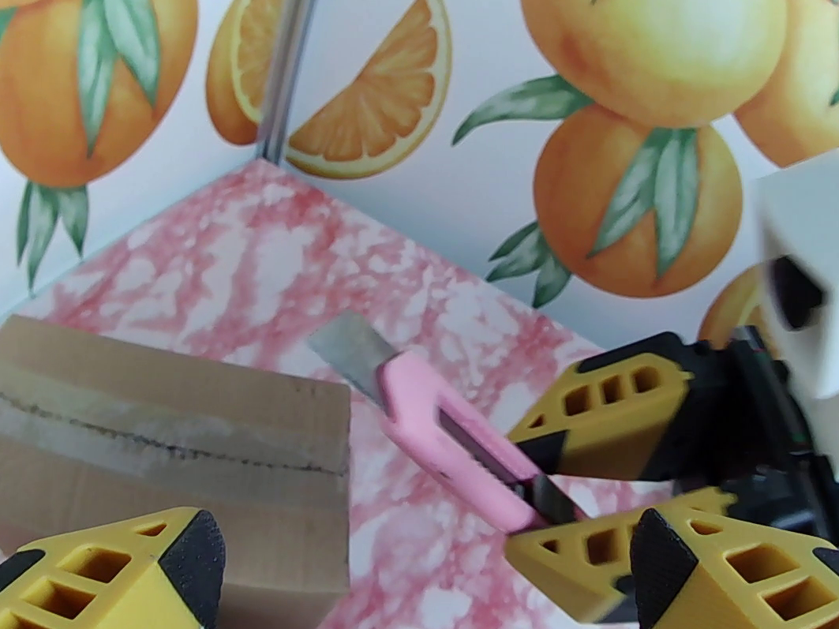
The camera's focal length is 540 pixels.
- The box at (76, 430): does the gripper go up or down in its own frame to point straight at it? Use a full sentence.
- In the end effector's frame, pointing straight at the box at (76, 430) requires the gripper to move down.
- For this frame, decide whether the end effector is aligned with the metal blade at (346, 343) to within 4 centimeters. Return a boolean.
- True
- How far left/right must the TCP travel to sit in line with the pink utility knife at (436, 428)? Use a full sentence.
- Relative to the jaws, the side-to-side position of the pink utility knife at (436, 428) is 1 centimeter to the right.
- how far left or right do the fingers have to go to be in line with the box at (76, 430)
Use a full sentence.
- The sideways correction needed to align the end effector with the box at (76, 430) is 17 centimeters to the left.
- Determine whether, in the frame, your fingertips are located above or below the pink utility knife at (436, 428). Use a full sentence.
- In the frame, the fingertips are below the pink utility knife at (436, 428).
